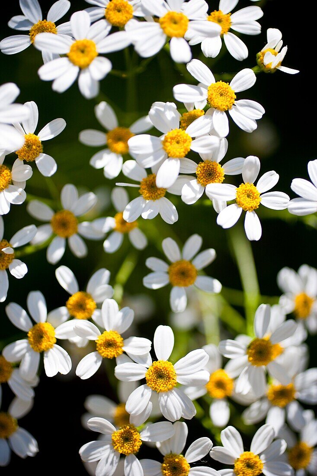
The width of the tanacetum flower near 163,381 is 2.2 cm.
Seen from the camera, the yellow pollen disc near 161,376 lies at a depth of 15.5 cm.
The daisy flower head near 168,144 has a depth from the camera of 15.0 cm.
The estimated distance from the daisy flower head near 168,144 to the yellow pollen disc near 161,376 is 5.2 cm.
